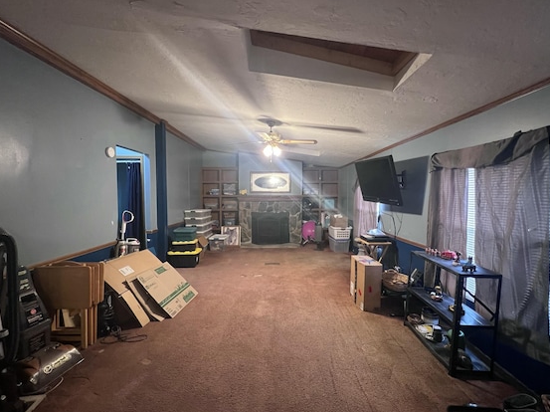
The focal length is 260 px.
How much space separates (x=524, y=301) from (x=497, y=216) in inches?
24.5

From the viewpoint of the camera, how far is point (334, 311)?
300cm

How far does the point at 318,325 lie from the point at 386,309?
3.17ft

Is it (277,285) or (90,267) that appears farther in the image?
(277,285)

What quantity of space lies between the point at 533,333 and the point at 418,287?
3.59ft

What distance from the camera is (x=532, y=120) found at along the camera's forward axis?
1781 millimetres

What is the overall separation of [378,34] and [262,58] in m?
0.96

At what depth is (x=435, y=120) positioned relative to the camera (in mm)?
2692

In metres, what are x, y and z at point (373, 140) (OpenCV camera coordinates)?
(1.49, -0.99, 3.89)

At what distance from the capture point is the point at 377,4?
120 centimetres

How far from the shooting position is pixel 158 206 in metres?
4.53

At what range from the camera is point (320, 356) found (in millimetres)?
2182

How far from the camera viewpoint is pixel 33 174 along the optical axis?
2.11 meters

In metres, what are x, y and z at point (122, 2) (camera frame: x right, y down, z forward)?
(-0.85, -1.15, 1.47)

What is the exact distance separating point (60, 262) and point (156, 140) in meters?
2.57

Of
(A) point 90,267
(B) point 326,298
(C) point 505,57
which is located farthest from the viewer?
(B) point 326,298

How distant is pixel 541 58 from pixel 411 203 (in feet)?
7.37

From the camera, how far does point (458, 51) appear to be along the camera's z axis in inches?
57.2

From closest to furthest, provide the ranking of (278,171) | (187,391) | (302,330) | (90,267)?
(187,391) < (90,267) < (302,330) < (278,171)

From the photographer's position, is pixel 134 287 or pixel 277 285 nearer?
pixel 134 287

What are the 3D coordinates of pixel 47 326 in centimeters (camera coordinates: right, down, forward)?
(-172, 91, 200)

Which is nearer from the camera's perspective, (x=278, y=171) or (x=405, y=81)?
(x=405, y=81)

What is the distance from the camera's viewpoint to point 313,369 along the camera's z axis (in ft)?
6.63
